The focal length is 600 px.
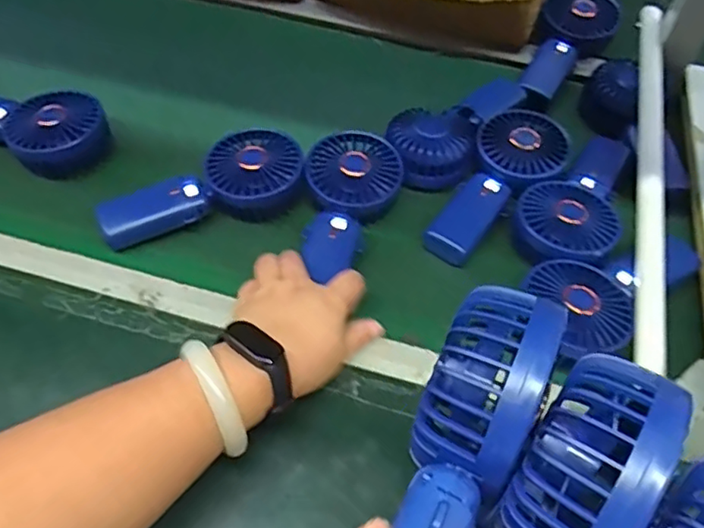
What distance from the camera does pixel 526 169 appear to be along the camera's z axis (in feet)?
1.821

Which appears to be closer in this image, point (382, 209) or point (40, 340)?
point (40, 340)

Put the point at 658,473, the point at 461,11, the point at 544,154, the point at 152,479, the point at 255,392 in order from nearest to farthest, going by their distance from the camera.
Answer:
1. the point at 658,473
2. the point at 152,479
3. the point at 255,392
4. the point at 544,154
5. the point at 461,11

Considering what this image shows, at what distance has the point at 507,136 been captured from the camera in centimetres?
57.3

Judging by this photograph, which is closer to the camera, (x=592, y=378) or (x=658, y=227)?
(x=592, y=378)

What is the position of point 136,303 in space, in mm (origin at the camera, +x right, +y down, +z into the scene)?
(-172, 31, 480)

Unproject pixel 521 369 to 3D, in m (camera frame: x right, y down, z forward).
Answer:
(0.062, 0.038, 0.218)

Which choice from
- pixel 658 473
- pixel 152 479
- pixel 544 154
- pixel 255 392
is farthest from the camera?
pixel 544 154

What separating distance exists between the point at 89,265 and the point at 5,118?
0.179 metres

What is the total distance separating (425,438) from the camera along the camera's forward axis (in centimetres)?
23.4

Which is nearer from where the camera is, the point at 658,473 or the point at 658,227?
the point at 658,473

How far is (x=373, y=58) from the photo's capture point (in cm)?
73.7

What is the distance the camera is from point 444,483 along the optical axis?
0.692ft

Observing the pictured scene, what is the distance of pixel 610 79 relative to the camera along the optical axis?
62.6cm

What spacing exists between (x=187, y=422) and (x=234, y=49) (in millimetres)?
583

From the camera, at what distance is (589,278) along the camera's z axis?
486 mm

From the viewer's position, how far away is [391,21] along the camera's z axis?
66.1 cm

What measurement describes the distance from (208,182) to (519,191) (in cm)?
27.7

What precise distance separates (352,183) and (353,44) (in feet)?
0.909

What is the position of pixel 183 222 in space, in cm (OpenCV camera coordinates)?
(-14.8, -3.6, 52.8)

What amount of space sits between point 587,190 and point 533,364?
1.233 ft

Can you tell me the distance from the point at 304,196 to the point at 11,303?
257 mm

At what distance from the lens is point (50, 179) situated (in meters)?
0.559
